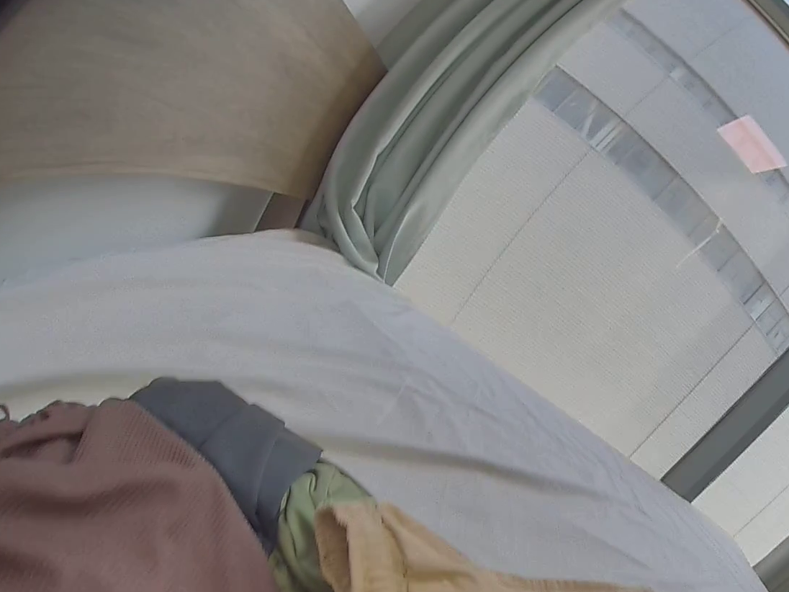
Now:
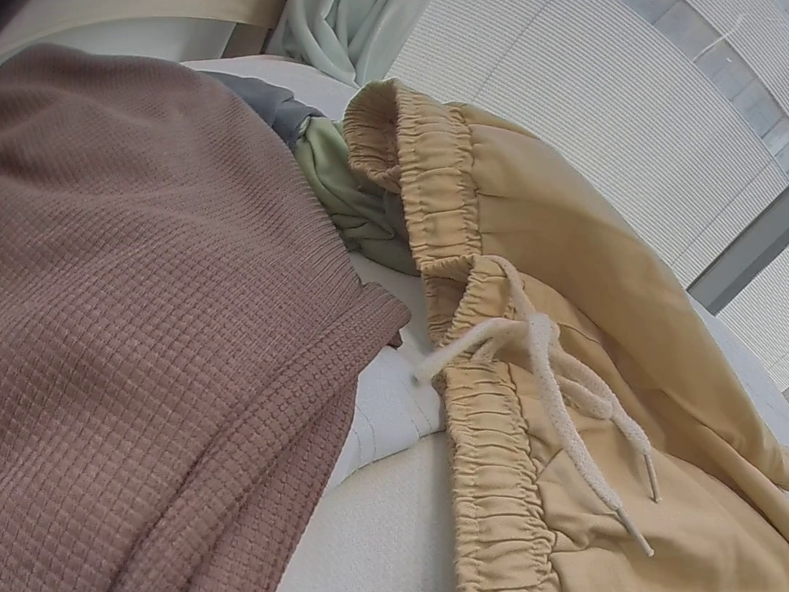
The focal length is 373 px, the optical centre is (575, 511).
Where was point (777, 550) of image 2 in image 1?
out of view
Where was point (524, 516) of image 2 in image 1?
out of view
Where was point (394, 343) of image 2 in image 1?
out of view
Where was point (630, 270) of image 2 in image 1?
out of view
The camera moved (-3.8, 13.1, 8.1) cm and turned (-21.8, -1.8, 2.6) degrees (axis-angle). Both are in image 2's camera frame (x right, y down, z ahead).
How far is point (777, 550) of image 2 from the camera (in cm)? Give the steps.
In image 1: out of view, so can't triangulate
Estimated depth: about 24.2 cm
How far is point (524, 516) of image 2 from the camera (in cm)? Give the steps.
In image 1: out of view, so can't triangulate
Estimated depth: about 11.7 cm
